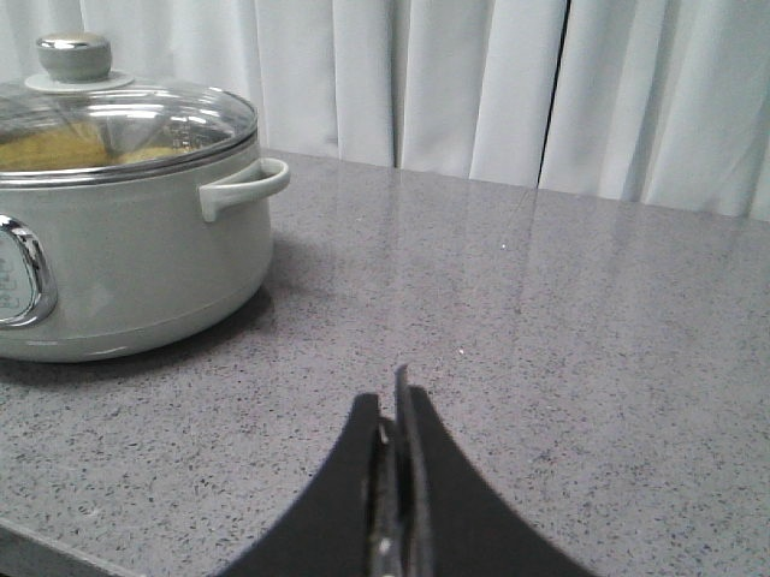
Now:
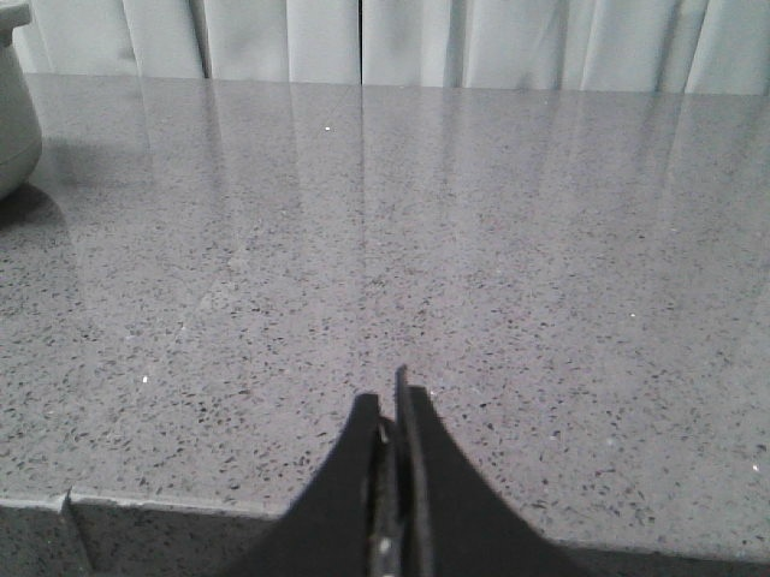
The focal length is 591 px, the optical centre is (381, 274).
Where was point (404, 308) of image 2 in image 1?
[568, 495]
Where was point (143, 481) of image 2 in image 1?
out of view
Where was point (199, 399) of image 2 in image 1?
hidden
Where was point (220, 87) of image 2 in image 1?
[407, 180]
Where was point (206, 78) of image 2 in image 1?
[395, 168]
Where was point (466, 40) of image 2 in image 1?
[651, 158]
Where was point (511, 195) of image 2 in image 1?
[683, 365]
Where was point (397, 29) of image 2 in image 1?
[582, 142]
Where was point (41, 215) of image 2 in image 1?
[266, 323]
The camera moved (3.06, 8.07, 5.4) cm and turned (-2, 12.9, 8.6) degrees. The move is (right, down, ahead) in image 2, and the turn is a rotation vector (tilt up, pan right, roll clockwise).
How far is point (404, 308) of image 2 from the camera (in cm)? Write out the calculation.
Match in image 1: (568, 495)
Lens distortion: small
Without the rotation = (568, 495) rotated by (2, -12.9, -8.6) degrees = (455, 443)
Disparity in y = 443 - 308 = 135 px
Pixels from centre = 443 - 274 = 169 px
Depth = (focal length * move down - pixels from centre * move ahead) / disparity = (591 * 8.07 - 169 * 5.4) / 135 = (4769.37 - 912.6) / 135 = 3856.77 / 135 = 28.6 cm
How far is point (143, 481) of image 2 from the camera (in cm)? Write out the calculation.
Match in image 1: out of view, so can't triangulate
Estimated depth: about 19.6 cm
